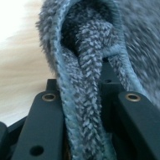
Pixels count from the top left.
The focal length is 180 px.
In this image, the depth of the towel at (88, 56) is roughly 3.5 in.
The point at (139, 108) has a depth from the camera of 2.8 in.
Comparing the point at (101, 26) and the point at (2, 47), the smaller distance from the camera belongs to the point at (101, 26).
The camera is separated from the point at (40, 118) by 2.6 in.
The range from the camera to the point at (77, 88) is 3.2 in.
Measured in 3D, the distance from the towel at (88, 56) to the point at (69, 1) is 1.1 in.
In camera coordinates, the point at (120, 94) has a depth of 3.1 in.
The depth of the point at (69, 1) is 3.5 in.
